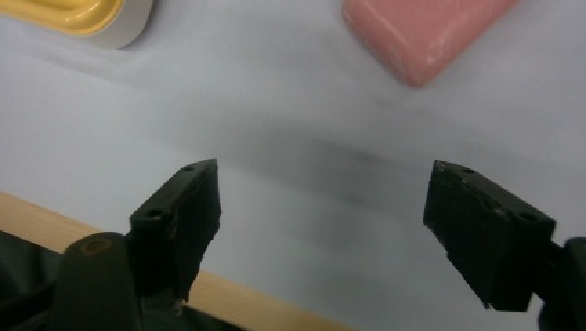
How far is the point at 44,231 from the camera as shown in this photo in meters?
0.177

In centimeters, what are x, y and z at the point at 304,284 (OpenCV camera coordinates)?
(0.6, 6.3, 15.7)

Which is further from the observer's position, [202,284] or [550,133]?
[202,284]

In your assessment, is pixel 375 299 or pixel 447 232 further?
pixel 375 299

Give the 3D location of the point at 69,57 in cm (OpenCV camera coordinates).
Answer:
(-12.9, -6.3, 17.3)

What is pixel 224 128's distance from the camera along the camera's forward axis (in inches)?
6.33

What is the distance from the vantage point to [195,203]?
3.14 inches

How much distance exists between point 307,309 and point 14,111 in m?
0.207

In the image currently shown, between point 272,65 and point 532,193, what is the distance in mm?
141

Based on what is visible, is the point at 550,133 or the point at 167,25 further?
the point at 167,25

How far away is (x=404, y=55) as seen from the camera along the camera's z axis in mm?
124

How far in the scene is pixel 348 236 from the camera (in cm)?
15.3

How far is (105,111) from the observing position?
17.1 centimetres

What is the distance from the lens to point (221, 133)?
0.529 ft

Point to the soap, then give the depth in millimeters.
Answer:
(426, 32), 118 millimeters

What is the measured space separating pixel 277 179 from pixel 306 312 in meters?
0.072

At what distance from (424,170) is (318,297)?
0.277 feet

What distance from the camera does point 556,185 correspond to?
13.9 centimetres

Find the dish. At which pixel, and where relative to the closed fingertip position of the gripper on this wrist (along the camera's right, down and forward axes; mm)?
(75,17), offset (-104, -72, 19)
